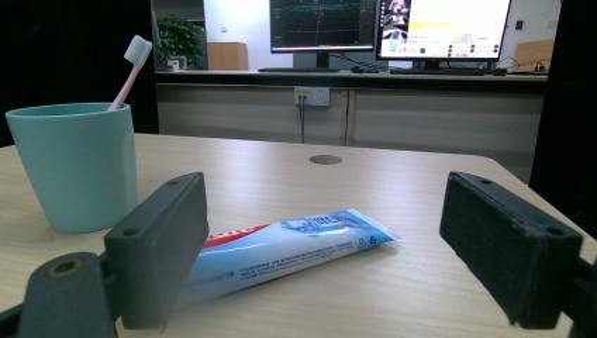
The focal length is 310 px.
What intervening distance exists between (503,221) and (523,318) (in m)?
0.021

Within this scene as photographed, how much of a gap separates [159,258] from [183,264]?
0.016 meters

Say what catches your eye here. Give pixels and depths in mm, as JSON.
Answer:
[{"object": "tube", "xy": [296, 244], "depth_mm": 205}]

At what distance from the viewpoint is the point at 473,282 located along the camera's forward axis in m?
0.199

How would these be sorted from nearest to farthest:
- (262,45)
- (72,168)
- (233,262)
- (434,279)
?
1. (233,262)
2. (434,279)
3. (72,168)
4. (262,45)

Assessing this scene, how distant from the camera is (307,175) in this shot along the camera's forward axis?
39.6 cm

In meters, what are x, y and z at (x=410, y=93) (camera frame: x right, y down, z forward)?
(0.516, -0.343, 1.399)

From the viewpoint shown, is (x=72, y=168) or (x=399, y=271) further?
(x=72, y=168)

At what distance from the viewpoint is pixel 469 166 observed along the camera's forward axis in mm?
431

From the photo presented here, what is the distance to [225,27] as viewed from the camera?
10.170ft

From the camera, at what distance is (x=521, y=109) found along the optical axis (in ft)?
4.327

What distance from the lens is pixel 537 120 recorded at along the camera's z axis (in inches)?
52.02

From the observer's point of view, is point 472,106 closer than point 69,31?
No

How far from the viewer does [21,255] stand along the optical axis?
0.748ft

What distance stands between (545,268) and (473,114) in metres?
1.525

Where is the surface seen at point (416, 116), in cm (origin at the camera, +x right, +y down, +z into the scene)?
(55.3, -24.5, 142.9)

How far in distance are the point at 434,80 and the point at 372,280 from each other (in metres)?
0.991

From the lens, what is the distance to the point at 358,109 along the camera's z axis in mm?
1477
